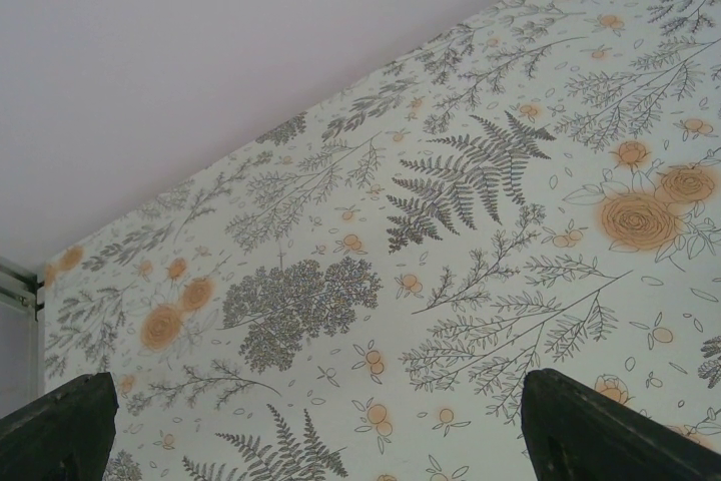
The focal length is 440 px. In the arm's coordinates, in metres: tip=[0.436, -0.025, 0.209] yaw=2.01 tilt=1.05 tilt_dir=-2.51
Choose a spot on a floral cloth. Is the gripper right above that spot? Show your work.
Floral cloth: pixel (461, 234)
Going straight down, the gripper lands at: (426, 473)
Offset right in the image ≈ 0.047 m
Offset up in the image ≈ 0.154 m
Image right, in the arm's axes = (cos(yaw), sin(yaw)) = (cos(2.01), sin(2.01)) = (-0.425, 0.905)
Image up, in the arm's axes = (-sin(yaw), cos(yaw)) = (-0.905, -0.425)
Move = offset right × image right + offset up × image up = 0.047 × (-0.425, 0.905) + 0.154 × (-0.905, -0.425) = (-0.159, -0.023) m
New position = tip + move = (0.436, -0.025) + (-0.159, -0.023) = (0.277, -0.048) m
Distance to move = √((-0.159)² + (-0.023)²) = 0.161 m
Lined up (within 0.02 m)? 0.161 ≥ 0.02, so no
